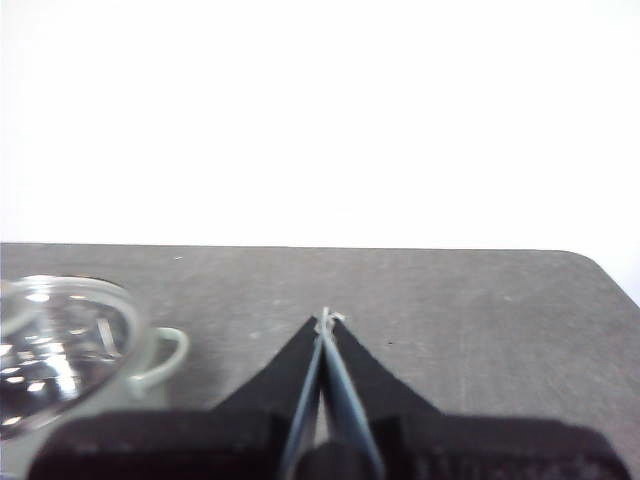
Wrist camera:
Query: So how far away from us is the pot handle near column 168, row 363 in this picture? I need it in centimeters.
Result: 38.8 cm
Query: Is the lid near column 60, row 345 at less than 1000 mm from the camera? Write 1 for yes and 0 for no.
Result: 1
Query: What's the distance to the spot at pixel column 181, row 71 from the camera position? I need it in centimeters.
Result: 72.4 cm
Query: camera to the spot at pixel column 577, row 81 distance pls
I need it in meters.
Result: 0.691 m
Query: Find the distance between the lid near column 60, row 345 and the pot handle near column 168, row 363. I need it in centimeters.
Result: 16.1 cm
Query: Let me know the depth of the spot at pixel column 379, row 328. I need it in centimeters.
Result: 62.3 cm
